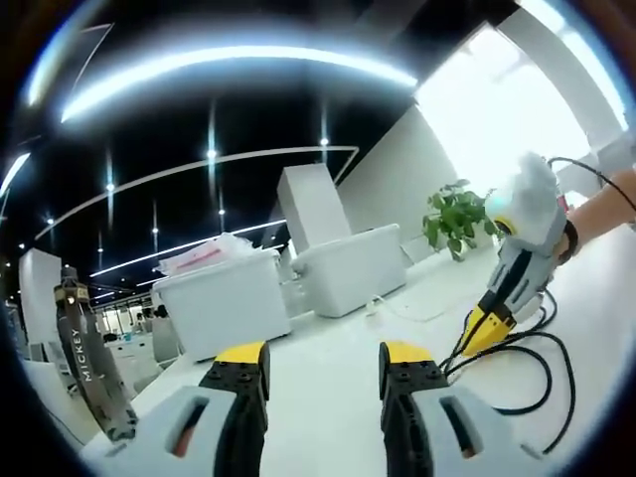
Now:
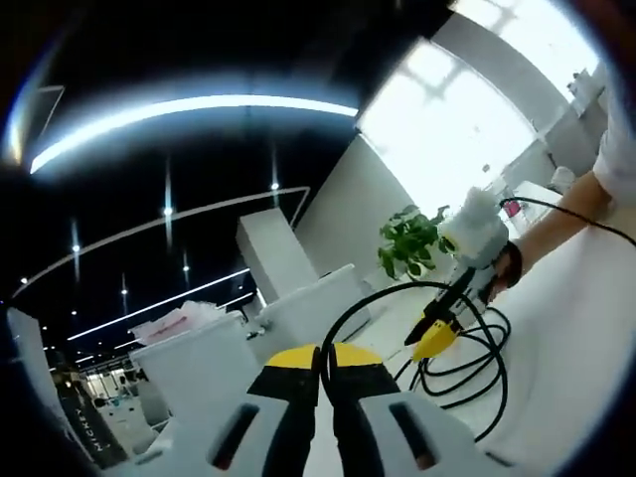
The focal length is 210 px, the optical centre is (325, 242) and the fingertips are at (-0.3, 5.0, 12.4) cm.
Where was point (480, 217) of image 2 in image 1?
[539, 191]
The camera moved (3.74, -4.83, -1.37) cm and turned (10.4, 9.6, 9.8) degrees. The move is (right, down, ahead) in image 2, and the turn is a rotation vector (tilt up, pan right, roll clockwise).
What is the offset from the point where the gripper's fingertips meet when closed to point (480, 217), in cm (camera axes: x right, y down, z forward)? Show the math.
In image 1: (539, 191)
Lens distortion: too large to triangulate
Depth ≈ 18.0 cm
Right of the camera ≈ 16.7 cm
Down from the camera ≈ -2.7 cm
From the fingertips = (right, down, depth) - fingertips = (16.7, -2.7, 18.0) - (-0.3, 5.0, 12.4) = (17.0, -7.7, 5.6) cm
Between the fingers? no
